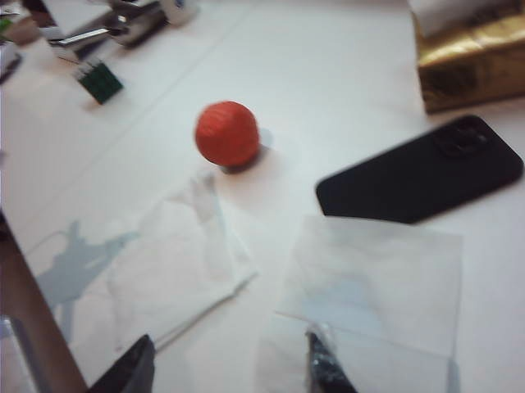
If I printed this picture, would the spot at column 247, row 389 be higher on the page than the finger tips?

no

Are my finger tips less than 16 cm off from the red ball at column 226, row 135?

no

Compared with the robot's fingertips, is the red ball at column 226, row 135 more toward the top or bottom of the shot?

top

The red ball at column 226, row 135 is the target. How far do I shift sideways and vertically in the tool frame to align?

4.1 cm left; 7.2 cm down

